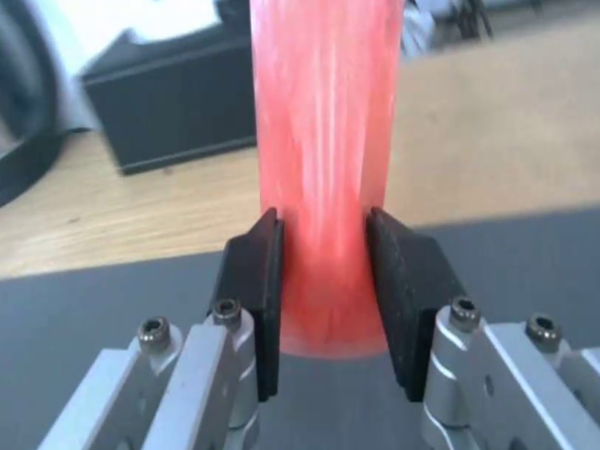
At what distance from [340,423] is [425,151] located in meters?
0.20

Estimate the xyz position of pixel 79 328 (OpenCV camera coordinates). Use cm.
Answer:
(-17.6, 6.2, 28.0)

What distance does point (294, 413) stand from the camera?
0.20m

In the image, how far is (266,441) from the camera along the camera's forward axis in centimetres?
19.1

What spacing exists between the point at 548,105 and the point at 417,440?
0.27 m

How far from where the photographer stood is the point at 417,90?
381 millimetres

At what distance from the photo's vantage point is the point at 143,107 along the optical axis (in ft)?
1.25

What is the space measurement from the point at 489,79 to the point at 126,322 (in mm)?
375

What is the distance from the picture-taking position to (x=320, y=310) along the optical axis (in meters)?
0.13

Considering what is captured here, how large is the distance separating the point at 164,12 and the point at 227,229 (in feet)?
0.69

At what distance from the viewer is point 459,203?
26.7cm

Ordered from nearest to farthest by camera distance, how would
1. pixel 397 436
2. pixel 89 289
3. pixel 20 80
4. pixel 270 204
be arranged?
pixel 270 204
pixel 397 436
pixel 89 289
pixel 20 80

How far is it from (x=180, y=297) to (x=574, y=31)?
1.446ft

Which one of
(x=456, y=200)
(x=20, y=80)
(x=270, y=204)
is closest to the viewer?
(x=270, y=204)

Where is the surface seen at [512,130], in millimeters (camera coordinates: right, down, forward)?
(180, -60, 306)

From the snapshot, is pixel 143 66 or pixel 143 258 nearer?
pixel 143 258

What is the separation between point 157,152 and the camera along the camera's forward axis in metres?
0.41

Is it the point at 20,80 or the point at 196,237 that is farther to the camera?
the point at 20,80

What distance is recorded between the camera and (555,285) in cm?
21.0

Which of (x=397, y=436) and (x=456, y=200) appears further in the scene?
(x=456, y=200)

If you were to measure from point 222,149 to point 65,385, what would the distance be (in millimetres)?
222

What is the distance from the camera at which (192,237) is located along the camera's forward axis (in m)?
0.32

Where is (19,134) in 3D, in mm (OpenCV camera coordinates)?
(-364, -88, 461)
